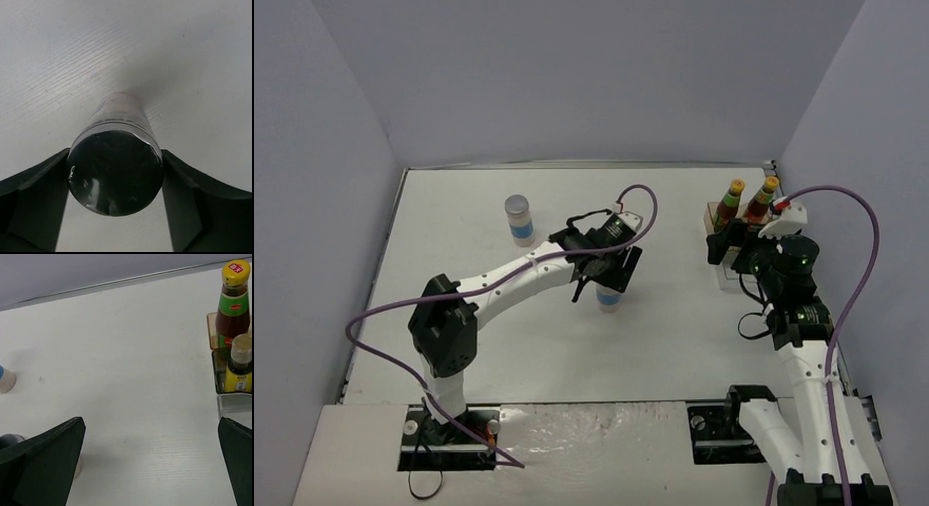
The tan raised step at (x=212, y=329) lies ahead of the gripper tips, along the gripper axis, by 9.9 inches.
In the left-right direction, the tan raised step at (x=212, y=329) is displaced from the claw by 4.2 inches right.
